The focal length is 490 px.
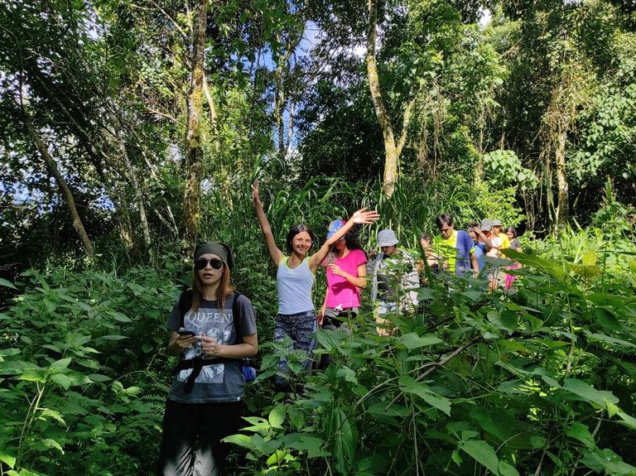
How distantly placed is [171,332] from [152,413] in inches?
27.7

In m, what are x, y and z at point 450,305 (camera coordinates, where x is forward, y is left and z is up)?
(1.48, -0.40, -0.20)

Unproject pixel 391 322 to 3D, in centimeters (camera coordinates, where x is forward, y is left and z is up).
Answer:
(159, -24, -28)

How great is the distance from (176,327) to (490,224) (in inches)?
188

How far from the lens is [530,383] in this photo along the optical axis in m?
1.47

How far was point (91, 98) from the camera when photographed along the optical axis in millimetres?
7980

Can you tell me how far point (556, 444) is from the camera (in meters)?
1.15

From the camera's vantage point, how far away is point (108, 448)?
2395mm

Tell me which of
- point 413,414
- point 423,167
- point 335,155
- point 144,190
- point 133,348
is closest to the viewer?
point 413,414

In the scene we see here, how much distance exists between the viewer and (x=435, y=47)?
37.1ft

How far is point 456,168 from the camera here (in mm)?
12727

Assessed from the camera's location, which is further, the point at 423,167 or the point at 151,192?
the point at 423,167

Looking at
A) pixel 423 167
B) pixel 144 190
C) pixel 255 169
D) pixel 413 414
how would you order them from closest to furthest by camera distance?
pixel 413 414, pixel 255 169, pixel 144 190, pixel 423 167

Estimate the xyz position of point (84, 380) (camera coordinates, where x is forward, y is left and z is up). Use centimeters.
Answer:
(187, 90, -55)

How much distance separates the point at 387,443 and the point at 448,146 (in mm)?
12141

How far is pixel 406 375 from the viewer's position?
3.94ft

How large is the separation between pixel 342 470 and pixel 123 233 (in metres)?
6.90

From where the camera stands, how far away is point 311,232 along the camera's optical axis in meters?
4.16

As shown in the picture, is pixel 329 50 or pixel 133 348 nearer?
pixel 133 348

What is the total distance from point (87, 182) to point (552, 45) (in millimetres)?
12452

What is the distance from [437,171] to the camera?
11.3 meters

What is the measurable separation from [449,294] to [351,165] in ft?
47.9

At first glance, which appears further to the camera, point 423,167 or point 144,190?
point 423,167
